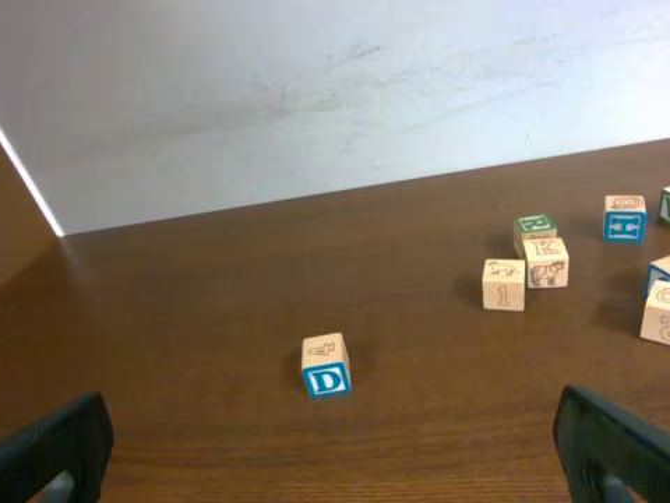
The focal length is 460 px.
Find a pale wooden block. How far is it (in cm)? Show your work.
Position in the image: (504, 271)
Edge pixels: (503, 260), (503, 309)
Span in the image = 309 - 260 = 49 px
Real span ≈ 3.8 cm
Depth = focal length * real span / span in the image = 460 * 3.8 / 49 = 35.7 cm
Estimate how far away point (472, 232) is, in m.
0.465
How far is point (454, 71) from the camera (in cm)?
54.1
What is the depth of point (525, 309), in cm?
35.2
